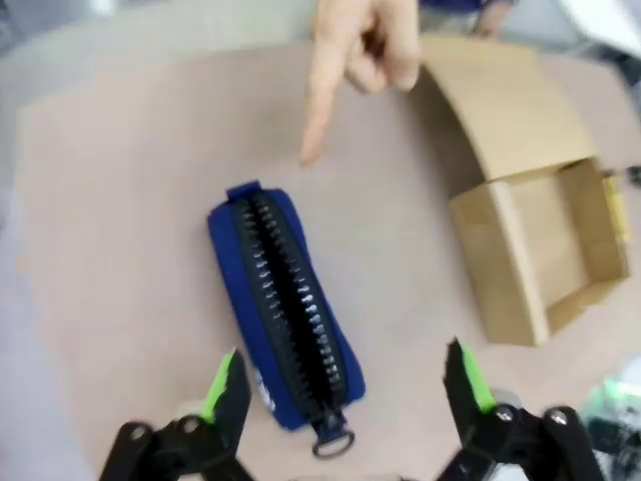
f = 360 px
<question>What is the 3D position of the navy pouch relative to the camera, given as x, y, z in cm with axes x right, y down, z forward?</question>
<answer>(-1.0, 9.2, 25.8)</answer>
